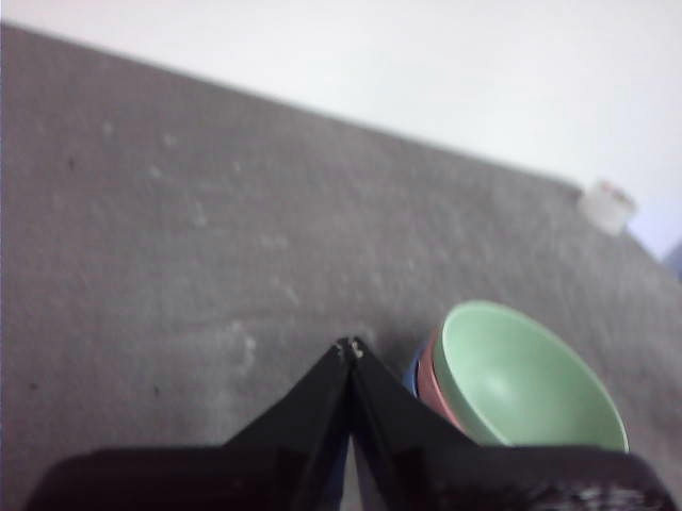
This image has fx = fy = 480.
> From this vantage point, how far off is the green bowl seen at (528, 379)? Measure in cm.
41.5
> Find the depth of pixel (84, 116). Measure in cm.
53.7
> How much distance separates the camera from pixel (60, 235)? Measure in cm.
40.3
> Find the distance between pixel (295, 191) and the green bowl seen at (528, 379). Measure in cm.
35.0
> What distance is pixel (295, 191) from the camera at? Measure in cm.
61.1
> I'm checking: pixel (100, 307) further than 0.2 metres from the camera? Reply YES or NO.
YES
